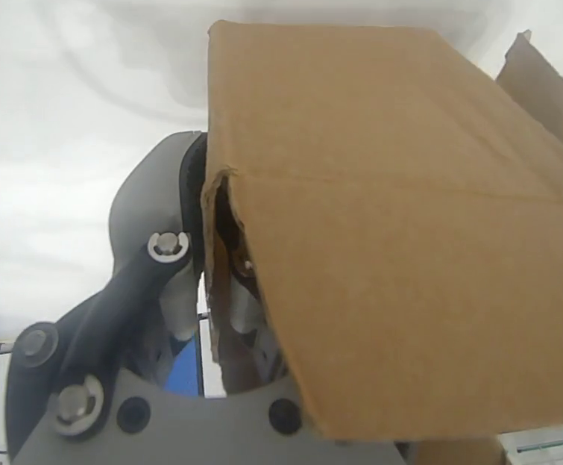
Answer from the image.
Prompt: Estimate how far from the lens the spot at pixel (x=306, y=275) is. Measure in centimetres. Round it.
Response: roughly 7 centimetres

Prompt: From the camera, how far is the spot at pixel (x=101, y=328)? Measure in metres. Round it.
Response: roughly 0.07 metres

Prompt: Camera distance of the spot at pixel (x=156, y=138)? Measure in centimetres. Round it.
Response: roughly 18 centimetres

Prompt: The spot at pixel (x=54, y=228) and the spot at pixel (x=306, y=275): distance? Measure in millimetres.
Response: roughly 265 millimetres

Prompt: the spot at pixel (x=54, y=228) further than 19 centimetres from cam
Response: yes

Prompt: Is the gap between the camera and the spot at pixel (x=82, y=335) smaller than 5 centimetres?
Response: no

